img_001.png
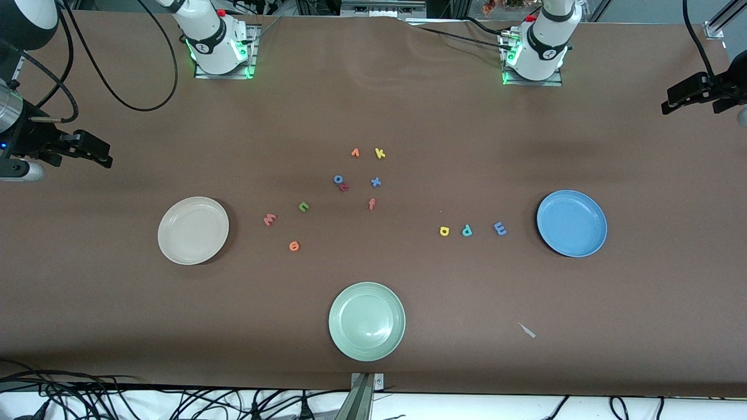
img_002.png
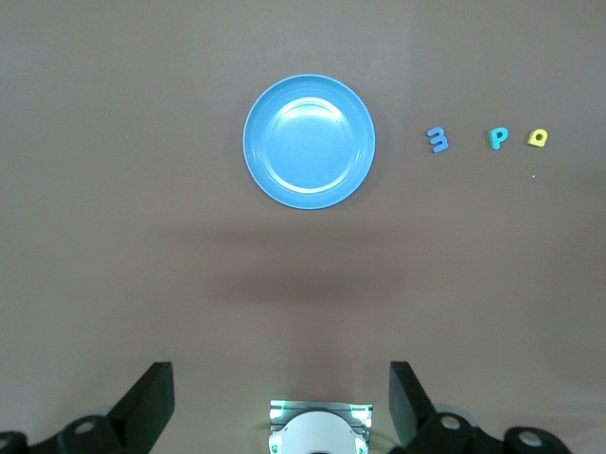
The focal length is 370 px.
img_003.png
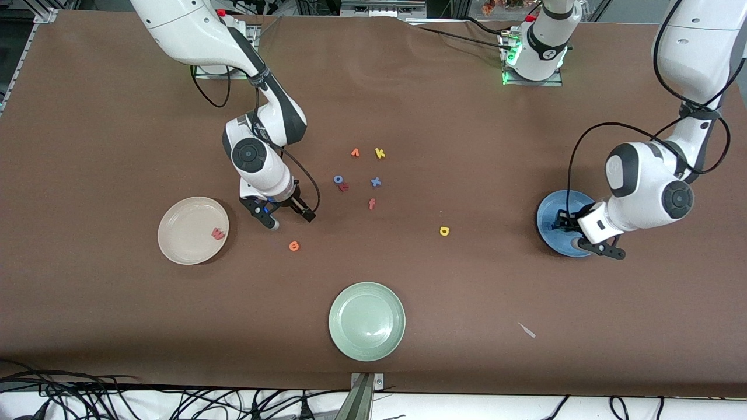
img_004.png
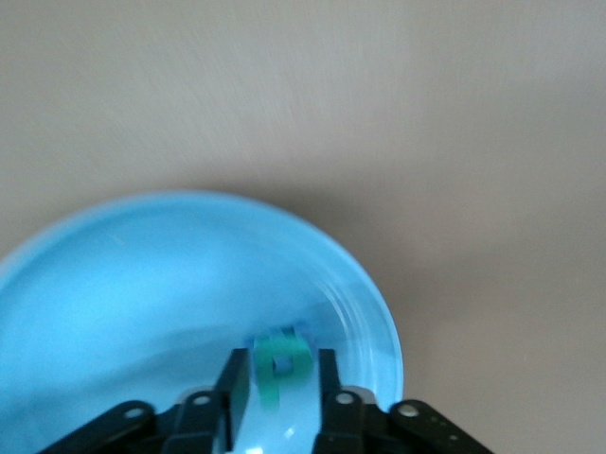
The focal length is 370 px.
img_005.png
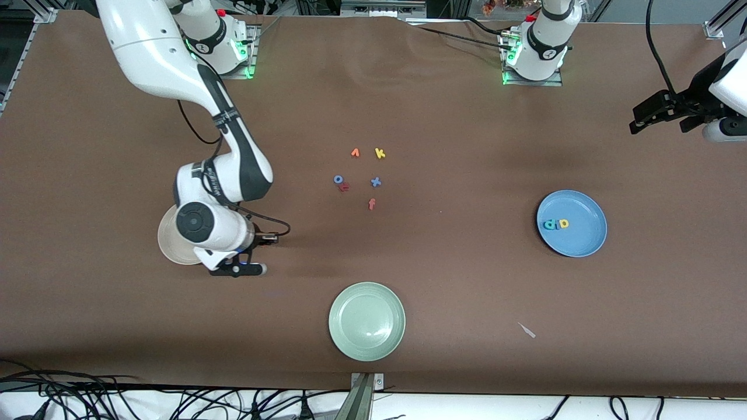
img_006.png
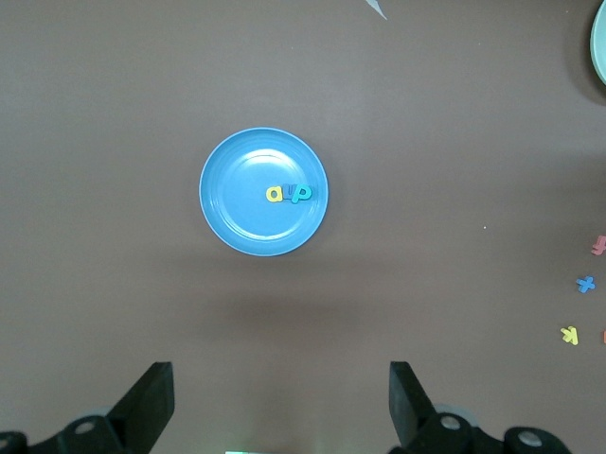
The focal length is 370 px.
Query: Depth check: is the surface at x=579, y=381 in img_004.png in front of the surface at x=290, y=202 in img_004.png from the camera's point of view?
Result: no
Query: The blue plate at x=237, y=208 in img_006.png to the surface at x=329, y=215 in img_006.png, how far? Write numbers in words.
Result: six inches
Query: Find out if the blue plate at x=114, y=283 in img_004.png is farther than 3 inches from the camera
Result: yes
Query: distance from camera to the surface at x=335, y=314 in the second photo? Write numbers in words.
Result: twenty-five inches
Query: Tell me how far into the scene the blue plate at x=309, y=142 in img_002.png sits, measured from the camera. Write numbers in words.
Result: twenty-two inches
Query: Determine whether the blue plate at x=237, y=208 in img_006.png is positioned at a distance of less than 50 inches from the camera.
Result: yes
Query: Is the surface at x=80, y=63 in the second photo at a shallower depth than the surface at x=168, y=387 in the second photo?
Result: no
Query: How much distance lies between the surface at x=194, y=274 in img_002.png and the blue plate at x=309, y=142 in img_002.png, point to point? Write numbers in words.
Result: twelve inches
